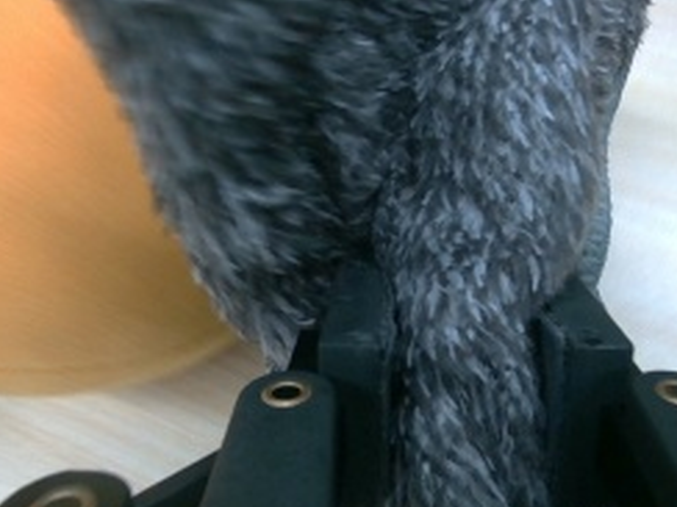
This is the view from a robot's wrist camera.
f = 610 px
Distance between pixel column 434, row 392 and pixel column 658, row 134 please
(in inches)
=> It comes to 5.6 in.
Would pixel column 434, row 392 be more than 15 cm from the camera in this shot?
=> no
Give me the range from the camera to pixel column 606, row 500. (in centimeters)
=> The camera is 7.1 cm from pixel column 606, row 500.
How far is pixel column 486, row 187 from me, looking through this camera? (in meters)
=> It's roughly 0.077 m from the lens.
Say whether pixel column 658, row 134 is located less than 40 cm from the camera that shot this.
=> yes
